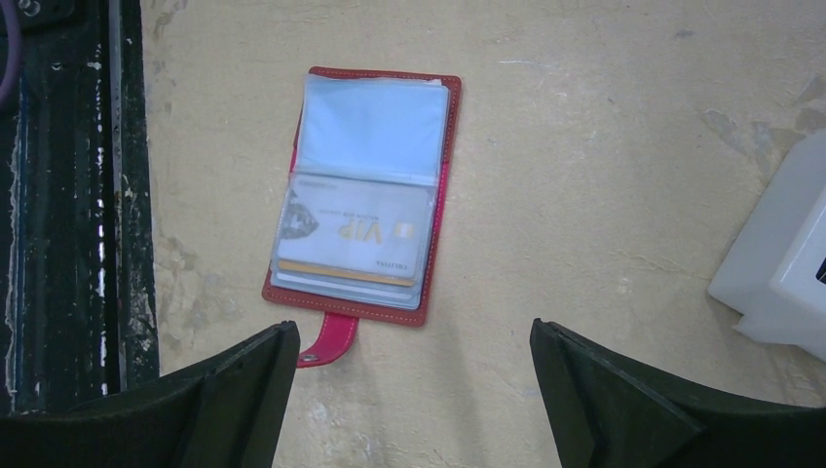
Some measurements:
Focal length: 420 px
> The pink strap at <336, 336> is how far from the camera? Use metres.
About 0.253 m.
> Depth to the card at <354, 228>, please. Use metres.
About 0.255 m.
> How wide does the hand have to open to take the card at <354, 228>? Use metres.
About 0.060 m.
> Tell me how long the card at <354, 228> is, end to end. Use metres.
About 0.091 m.
